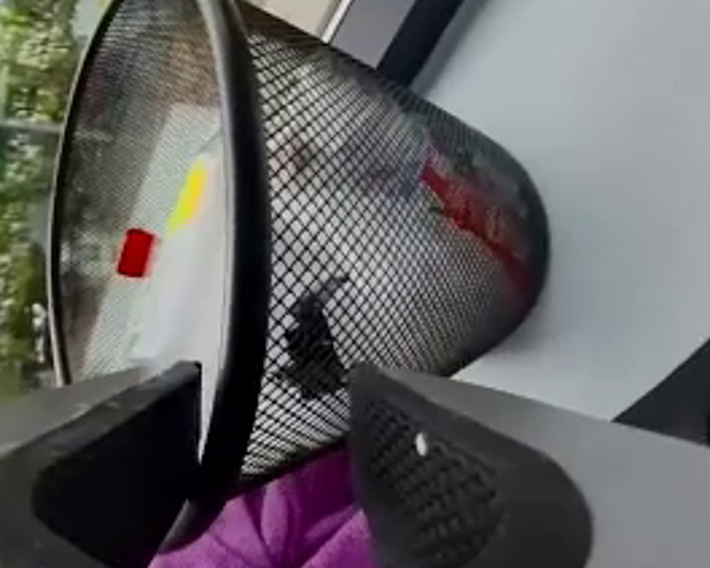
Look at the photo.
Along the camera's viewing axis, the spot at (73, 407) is 71mm out.
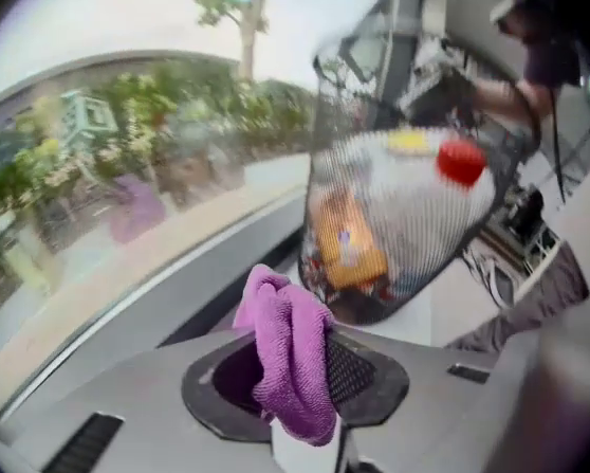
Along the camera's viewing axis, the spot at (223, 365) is 56mm out.
